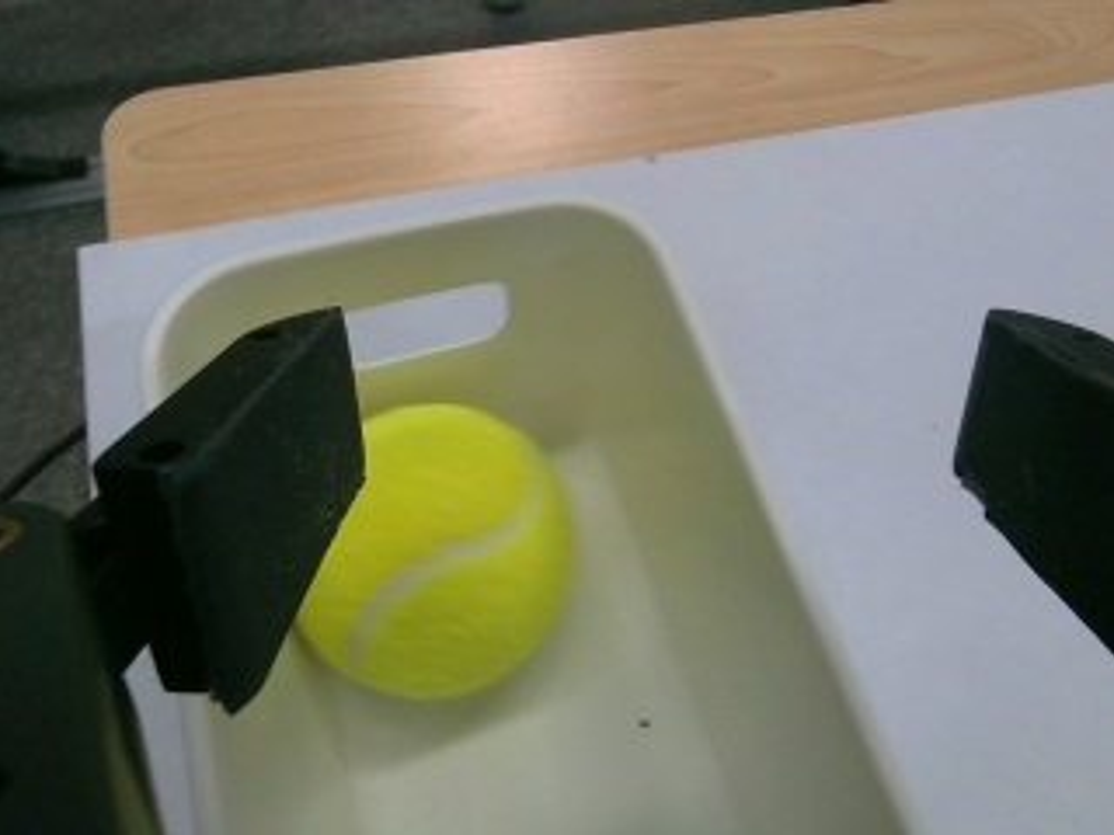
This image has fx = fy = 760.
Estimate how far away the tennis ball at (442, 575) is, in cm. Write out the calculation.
True span: about 7.0 cm
Edges: (401, 694), (497, 417)
Span in pixels = sqrt((497 - 401)^2 + (694 - 417)^2) = 293 px
Depth = focal length * true span / span in pixels = 760 * 7.0 / 293 = 18.2 cm
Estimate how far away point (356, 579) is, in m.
0.174
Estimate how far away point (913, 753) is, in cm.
20.0
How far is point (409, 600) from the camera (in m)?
0.175
